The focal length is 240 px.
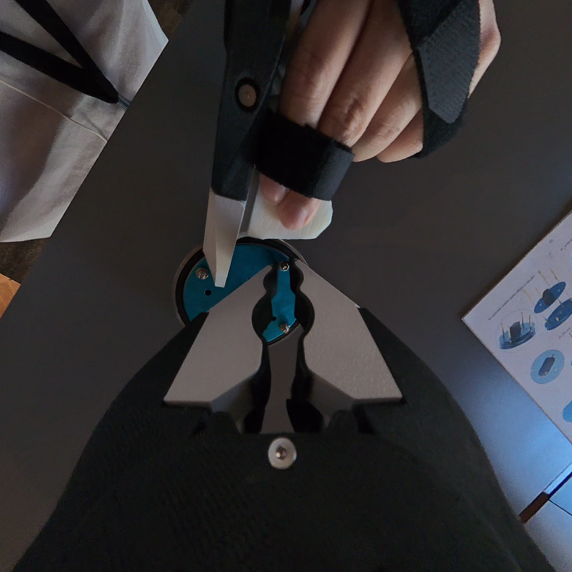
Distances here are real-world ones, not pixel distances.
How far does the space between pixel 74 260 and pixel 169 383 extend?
16.5cm

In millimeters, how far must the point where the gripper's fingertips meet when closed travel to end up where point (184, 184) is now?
94

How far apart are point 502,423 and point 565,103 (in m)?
0.308

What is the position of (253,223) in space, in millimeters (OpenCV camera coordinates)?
(-16, -30, 118)

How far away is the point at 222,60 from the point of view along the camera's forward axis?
0.520 feet

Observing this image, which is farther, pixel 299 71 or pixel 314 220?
pixel 314 220

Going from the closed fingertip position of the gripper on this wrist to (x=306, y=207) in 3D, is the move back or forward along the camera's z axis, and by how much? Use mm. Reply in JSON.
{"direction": "back", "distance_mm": 46}

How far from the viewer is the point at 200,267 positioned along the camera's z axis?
0.145 metres

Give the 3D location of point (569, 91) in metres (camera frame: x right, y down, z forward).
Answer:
(0.227, -0.155, 0.192)

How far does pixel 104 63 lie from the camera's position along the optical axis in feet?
0.510

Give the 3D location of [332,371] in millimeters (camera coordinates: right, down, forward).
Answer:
(14, 26, 71)

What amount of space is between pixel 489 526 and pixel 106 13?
0.891ft

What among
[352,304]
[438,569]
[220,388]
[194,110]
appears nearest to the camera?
[438,569]

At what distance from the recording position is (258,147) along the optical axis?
92 mm

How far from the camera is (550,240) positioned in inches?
8.65

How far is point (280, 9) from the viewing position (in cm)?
6.5

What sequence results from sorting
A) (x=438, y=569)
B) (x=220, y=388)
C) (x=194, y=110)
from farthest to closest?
(x=194, y=110)
(x=220, y=388)
(x=438, y=569)

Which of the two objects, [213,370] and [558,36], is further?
[558,36]

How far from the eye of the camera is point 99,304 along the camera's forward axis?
0.597 feet

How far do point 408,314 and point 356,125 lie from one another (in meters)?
0.178

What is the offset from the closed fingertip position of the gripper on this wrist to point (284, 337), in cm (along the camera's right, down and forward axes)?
(0.1, 5.1, 2.1)

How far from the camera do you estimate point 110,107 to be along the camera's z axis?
17.3 cm

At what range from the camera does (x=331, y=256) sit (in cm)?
19.8

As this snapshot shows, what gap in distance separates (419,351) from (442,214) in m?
0.126

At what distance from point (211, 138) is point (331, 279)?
0.451 feet

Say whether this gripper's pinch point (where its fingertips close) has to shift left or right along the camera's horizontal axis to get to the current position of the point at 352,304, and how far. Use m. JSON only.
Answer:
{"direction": "right", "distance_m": 0.029}

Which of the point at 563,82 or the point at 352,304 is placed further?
the point at 563,82
